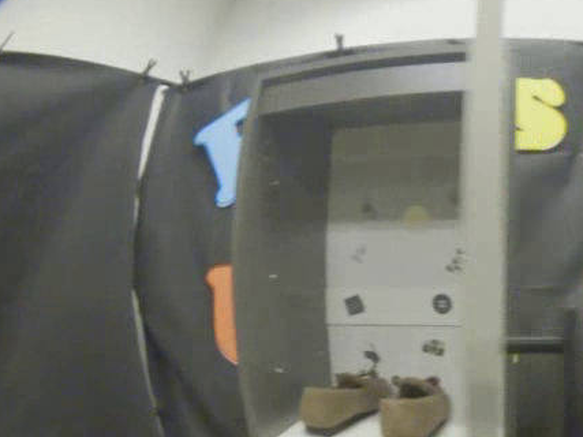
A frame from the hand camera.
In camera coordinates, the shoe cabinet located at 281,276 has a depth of 74.8 centimeters.
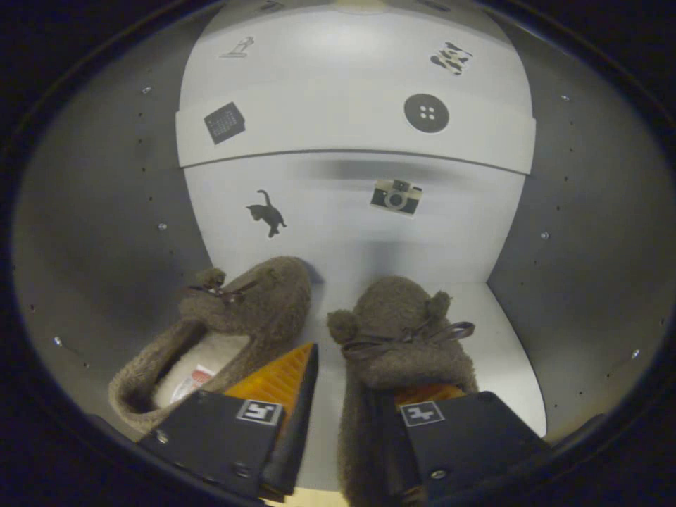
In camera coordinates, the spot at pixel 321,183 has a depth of 20.0 centimeters.
